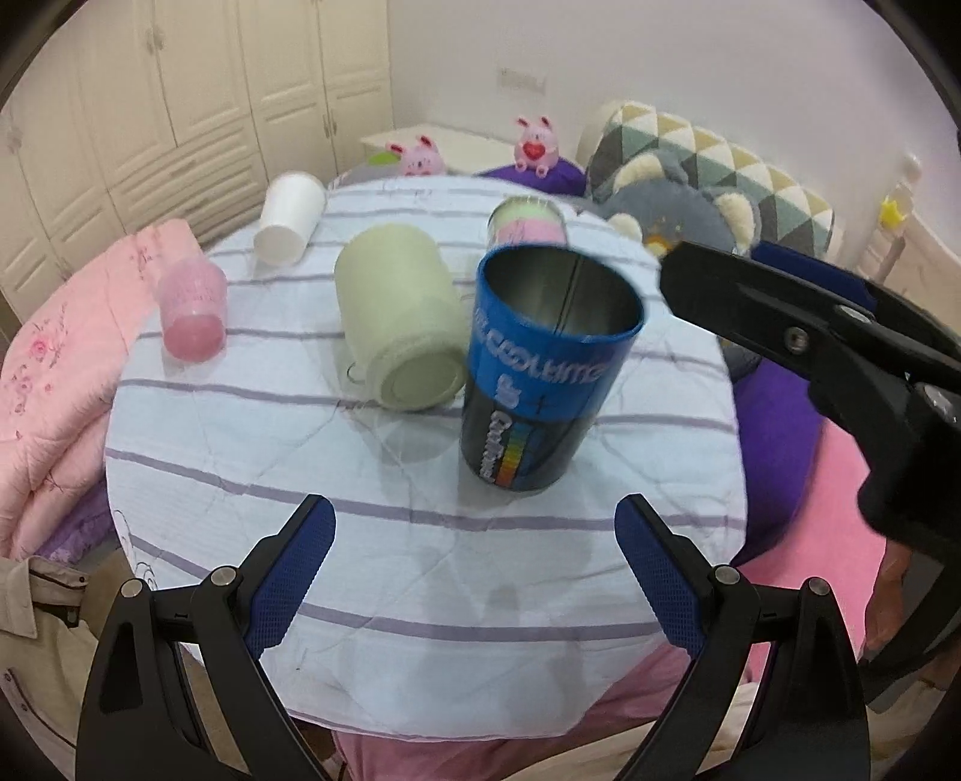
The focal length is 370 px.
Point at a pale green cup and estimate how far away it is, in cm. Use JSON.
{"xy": [403, 319], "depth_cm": 18.4}
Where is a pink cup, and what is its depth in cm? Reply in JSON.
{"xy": [193, 307], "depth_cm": 21.3}
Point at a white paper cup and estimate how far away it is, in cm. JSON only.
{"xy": [289, 220], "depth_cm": 28.3}
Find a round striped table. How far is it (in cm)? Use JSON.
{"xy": [421, 571], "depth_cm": 16.3}
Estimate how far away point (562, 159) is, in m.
0.841
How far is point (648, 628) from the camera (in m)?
0.140
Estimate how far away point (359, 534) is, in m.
0.173
